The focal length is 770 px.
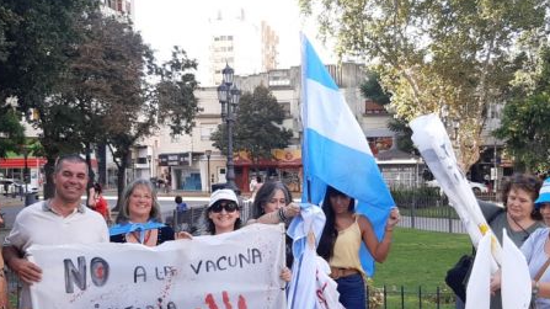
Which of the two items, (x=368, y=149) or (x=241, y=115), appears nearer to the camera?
(x=368, y=149)

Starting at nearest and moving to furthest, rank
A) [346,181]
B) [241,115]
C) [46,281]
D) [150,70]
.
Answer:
[46,281] → [346,181] → [150,70] → [241,115]

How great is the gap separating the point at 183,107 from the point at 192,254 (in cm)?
3060

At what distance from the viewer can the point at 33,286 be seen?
3934 mm

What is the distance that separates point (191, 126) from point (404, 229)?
53.5ft

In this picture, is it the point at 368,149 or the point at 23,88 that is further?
the point at 23,88

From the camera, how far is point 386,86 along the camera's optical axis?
130 ft

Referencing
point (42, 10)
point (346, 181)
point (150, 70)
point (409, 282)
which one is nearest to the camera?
point (346, 181)

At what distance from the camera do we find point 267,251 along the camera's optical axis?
15.4ft

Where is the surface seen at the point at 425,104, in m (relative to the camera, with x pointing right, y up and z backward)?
(7.35, 2.45, -38.08)

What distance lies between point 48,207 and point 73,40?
59.1 feet

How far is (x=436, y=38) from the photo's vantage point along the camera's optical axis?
35989 millimetres

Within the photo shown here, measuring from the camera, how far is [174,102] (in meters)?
33.6

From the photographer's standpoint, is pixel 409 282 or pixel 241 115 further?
pixel 241 115

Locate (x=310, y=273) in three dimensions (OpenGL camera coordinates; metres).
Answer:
(0.23, -0.76, -4.87)

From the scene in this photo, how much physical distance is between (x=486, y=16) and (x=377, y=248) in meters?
30.8

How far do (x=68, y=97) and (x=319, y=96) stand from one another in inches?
1027

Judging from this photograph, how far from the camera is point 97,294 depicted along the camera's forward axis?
411cm

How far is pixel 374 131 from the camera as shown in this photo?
62.3 metres

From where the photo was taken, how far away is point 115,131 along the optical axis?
3035 centimetres

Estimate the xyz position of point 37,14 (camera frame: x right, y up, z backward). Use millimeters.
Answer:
(-6026, 3550, -19758)

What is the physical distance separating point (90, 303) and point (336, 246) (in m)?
1.73

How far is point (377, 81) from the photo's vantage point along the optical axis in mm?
51383
